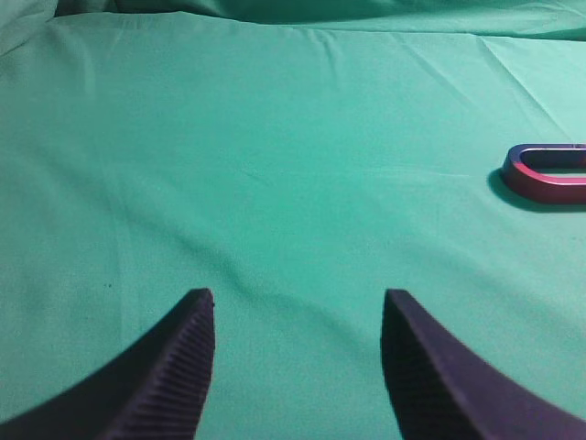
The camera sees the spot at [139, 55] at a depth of 48.8 cm.
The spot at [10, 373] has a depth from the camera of 20.8 cm.
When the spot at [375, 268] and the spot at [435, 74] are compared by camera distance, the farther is the spot at [435, 74].
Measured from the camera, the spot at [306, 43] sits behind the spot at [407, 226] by 23.9 cm.
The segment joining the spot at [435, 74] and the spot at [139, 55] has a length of 31.9 cm.
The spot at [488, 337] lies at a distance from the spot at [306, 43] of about 40.7 cm.
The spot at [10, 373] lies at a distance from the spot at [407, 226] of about 23.3 cm.
